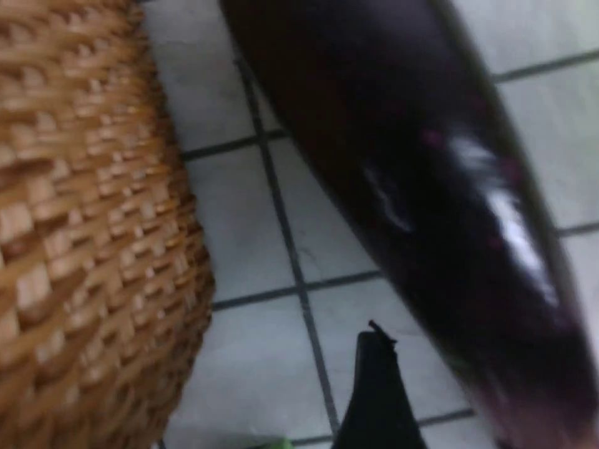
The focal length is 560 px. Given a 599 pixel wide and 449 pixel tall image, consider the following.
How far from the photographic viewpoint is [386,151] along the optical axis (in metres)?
0.101

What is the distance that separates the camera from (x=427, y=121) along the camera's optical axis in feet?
0.320

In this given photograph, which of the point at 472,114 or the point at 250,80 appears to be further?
the point at 250,80

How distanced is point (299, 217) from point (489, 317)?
0.062 meters

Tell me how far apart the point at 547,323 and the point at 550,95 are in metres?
0.070

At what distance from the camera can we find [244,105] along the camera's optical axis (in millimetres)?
155

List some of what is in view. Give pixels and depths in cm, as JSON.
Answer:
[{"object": "eggplant", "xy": [423, 186], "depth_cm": 10.1}]

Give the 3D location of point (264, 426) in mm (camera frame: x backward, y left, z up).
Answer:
(-160, 10, -58)

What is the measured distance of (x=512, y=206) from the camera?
0.101 metres

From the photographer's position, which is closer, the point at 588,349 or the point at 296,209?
the point at 588,349

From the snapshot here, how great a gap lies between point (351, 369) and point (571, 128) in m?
0.087

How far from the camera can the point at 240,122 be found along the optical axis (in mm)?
155

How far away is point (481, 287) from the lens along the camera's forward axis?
0.348 feet

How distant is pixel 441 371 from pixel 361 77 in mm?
92

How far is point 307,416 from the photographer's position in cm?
15.9

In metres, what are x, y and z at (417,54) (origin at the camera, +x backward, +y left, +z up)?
(-0.096, -0.020, 0.029)

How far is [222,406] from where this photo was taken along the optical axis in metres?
0.160
